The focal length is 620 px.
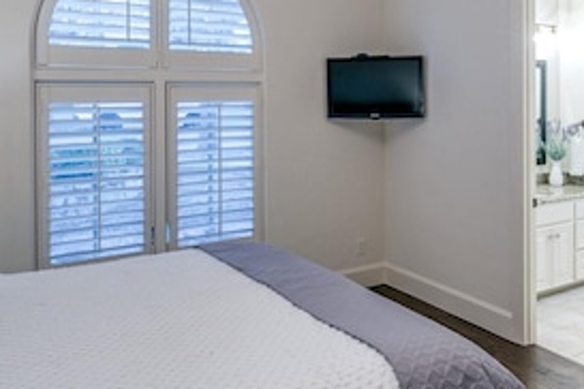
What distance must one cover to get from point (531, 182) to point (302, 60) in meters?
1.87

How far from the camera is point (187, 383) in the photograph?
6.46ft

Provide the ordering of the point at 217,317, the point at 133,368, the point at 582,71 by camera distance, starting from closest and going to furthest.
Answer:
the point at 133,368 < the point at 217,317 < the point at 582,71

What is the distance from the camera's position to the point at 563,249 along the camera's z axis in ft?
14.5

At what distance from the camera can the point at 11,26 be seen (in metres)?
3.80

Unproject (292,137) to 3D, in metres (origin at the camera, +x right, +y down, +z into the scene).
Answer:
(0.02, -0.42, 4.56)

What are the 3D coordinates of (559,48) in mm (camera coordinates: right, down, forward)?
(2264, -1227, 4889)

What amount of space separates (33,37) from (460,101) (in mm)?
2605

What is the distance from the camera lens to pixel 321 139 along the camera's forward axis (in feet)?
15.3

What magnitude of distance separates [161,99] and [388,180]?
179cm

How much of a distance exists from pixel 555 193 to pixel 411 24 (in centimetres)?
165

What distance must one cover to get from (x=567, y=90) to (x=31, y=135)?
393 cm

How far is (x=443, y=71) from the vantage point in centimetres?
410

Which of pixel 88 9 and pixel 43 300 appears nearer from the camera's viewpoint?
pixel 43 300

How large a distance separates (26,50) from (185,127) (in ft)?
3.30

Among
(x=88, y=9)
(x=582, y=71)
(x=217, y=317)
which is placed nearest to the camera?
(x=217, y=317)

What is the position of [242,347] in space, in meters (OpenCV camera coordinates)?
(-0.14, 0.47, 2.19)

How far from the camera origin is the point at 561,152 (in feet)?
15.8

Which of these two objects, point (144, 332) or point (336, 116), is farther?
point (336, 116)

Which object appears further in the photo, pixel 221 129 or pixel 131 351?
pixel 221 129

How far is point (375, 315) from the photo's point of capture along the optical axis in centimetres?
236

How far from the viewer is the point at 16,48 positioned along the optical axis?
3.82 meters

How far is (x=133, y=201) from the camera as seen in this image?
13.9ft
